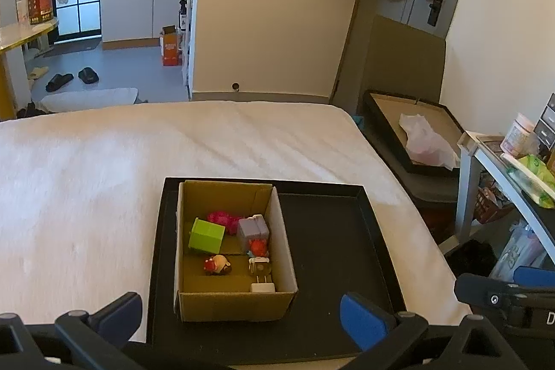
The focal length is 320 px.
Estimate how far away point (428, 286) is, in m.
0.49
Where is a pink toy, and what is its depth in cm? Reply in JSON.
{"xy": [222, 219], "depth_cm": 49.8}
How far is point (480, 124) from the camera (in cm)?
82.5
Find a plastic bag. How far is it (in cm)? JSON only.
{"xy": [425, 141], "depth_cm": 74.9}
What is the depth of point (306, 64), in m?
1.67
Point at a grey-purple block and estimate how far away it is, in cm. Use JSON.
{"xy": [253, 229], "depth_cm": 47.9}
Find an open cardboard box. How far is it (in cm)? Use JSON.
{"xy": [235, 306], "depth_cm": 37.7}
